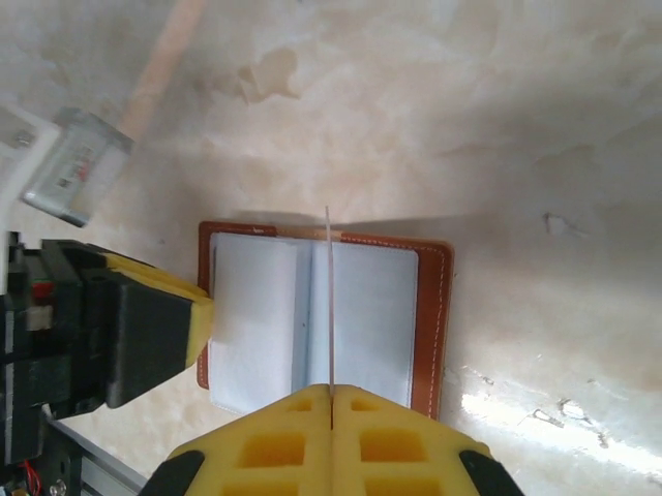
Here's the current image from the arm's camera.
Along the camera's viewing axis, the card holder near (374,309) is 0.191 m out.
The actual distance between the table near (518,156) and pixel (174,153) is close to 0.201 m.
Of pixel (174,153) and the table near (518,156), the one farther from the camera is pixel (174,153).
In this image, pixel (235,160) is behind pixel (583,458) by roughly 0.077 m.
